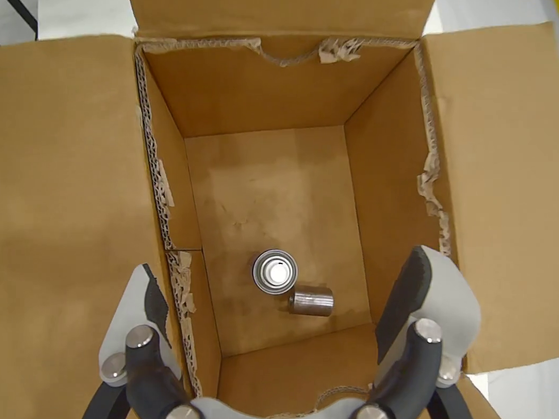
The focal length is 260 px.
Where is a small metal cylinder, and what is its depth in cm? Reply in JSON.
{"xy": [307, 300], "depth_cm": 33.1}
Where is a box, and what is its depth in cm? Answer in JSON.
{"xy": [277, 104], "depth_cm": 28.8}
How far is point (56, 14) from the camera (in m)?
0.283
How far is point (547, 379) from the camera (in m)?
1.249
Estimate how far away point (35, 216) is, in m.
0.168
